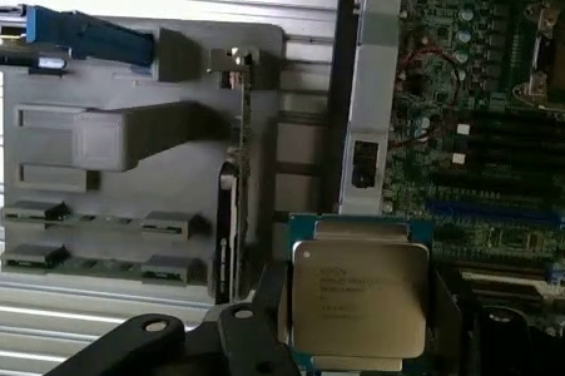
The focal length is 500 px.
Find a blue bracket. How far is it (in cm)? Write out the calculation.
Location: (87, 35)
Endpoints: (87, 56), (92, 16)
Size in pixels = √((92 - 87)² + (56 - 16)²) = 40 px
Real size ≈ 2.2 cm
Distance = focal length × real size / size in pixels = 500 × 2.2 / 40 = 27.5 cm
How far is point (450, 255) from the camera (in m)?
0.37
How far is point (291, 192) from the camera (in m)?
0.39
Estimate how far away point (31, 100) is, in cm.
37.6
